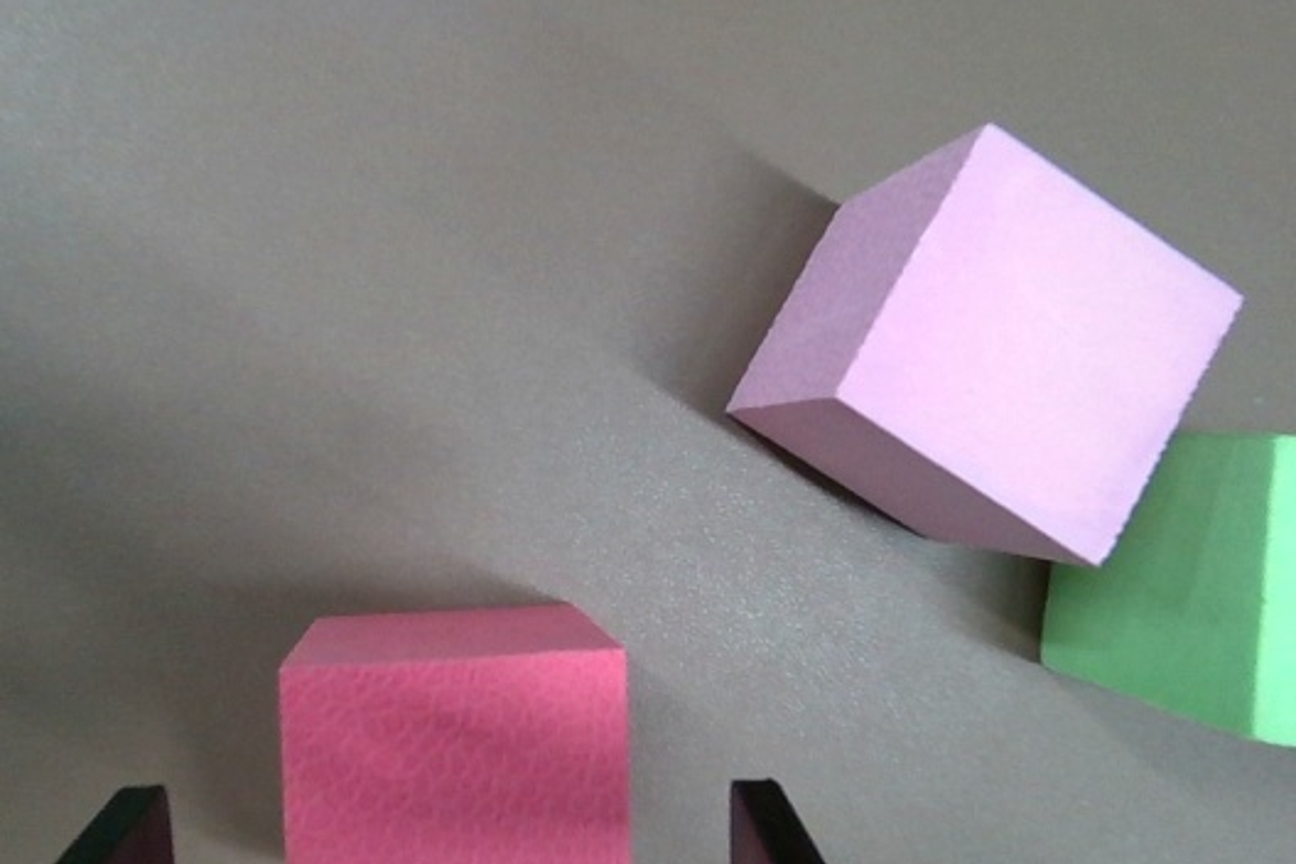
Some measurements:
> In the real world, how wide is the pink block seen at (990, 337), in mm? Just the number.
82
> Please give distance of the green block seen at (1199, 592) from the pink block seen at (990, 337). I need it in mm. Just the number.
74
